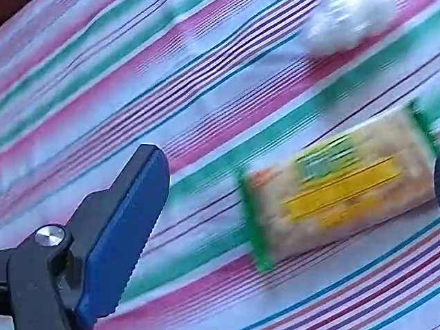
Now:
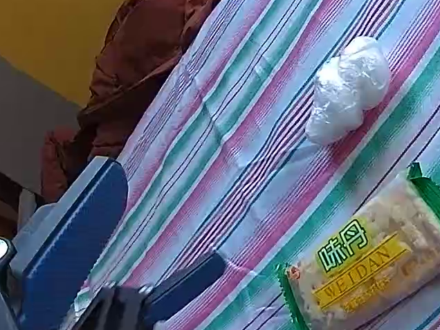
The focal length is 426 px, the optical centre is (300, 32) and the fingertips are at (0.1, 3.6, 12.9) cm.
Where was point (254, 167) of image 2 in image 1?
[211, 58]
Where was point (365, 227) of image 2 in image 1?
[357, 145]
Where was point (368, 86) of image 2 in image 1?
[380, 14]
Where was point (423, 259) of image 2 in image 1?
[410, 188]
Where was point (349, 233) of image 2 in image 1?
[338, 148]
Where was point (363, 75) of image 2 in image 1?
[380, 2]
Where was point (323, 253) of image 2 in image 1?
[303, 162]
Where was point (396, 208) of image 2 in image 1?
[392, 134]
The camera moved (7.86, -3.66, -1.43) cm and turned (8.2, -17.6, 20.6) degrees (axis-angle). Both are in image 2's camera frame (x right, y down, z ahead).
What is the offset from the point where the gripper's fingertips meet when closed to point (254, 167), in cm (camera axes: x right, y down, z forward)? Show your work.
Match in image 1: (211, 58)
Lens distortion: small
Without the rotation = (211, 58) rotated by (-8.2, 17.6, -20.6) degrees = (366, 125)
Disparity in x = 366 - 254 = 112 px
Pixels from centre = 366 - 300 = 66 px
Depth = (focal length * move right - pixels from centre * move ahead) / disparity = (426 * 7.86 - 66 * (-1.43)) / 112 = (3348.36 - (-94.38)) / 112 = 3442.74 / 112 = 30.7 cm
Right of the camera: about -3.4 cm
Down from the camera: about 10.1 cm
Offset = (right, down, depth) - fingertips = (-3.4, 10.1, 30.7) - (0.1, 3.6, 12.9) = (-3.5, 6.5, 17.8) cm
Between the fingers? no
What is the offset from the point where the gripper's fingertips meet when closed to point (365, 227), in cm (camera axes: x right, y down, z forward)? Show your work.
Match in image 1: (357, 145)
Lens distortion: noticeable, but triangulation still works here
Without the rotation = (357, 145) rotated by (-8.2, 17.6, -20.6) degrees = (561, 171)
Disparity in x = 561 - 365 = 196 px
Pixels from centre = 561 - 300 = 261 px
Depth = (focal length * move right - pixels from centre * move ahead) / disparity = (426 * 7.86 - 261 * (-1.43)) / 196 = (3348.36 - (-373.23)) / 196 = 3721.59 / 196 = 19.0 cm
Right of the camera: about 3.2 cm
Down from the camera: about 9.4 cm
Offset = (right, down, depth) - fingertips = (3.2, 9.4, 19.0) - (0.1, 3.6, 12.9) = (3.1, 5.8, 6.1) cm
Between the fingers? no
